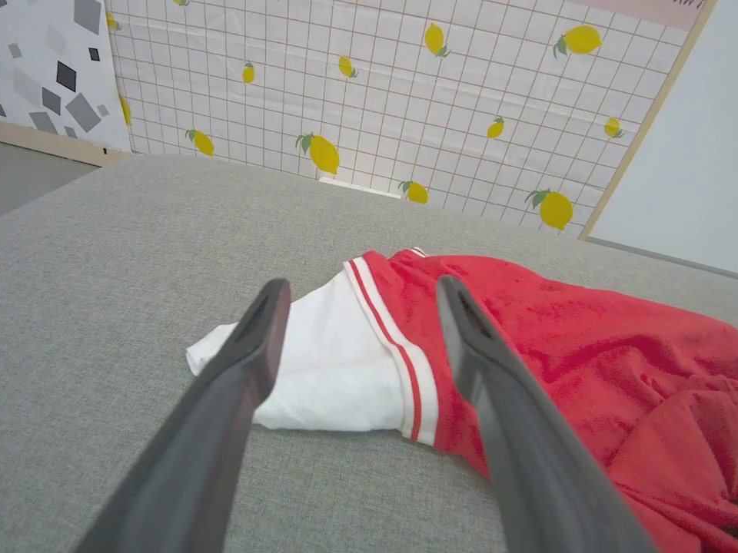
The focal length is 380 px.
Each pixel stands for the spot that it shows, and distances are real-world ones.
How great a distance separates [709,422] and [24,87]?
148.1cm

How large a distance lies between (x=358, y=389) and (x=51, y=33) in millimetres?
1210

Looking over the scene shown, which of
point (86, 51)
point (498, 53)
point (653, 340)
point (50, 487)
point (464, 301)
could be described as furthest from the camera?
point (86, 51)

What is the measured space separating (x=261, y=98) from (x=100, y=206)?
648mm

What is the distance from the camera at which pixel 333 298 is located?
0.841ft

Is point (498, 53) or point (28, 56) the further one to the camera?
point (28, 56)

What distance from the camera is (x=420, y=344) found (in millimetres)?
223

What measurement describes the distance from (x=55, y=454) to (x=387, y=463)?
0.525ft

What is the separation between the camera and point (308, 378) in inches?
7.76

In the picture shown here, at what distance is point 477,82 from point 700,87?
55.6 cm

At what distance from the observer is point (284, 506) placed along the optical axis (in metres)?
0.170

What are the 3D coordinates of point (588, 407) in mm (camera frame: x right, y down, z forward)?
(128, 76, 224)

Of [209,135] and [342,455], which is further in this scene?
[209,135]

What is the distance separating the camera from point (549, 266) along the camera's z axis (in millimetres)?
368

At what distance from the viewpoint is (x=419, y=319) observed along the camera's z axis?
0.803 ft

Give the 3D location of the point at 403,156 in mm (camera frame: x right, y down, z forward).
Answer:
(82, -291, 895)

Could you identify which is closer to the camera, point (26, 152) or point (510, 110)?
point (510, 110)

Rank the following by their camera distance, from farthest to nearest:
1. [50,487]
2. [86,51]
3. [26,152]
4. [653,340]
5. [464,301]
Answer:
[26,152] > [86,51] > [653,340] > [50,487] > [464,301]

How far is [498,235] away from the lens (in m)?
0.411

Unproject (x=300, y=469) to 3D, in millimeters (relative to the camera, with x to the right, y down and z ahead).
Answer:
(-33, 94, 183)

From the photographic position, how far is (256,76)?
83.8cm

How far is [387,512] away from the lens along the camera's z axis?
17.6cm

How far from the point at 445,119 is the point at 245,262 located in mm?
692
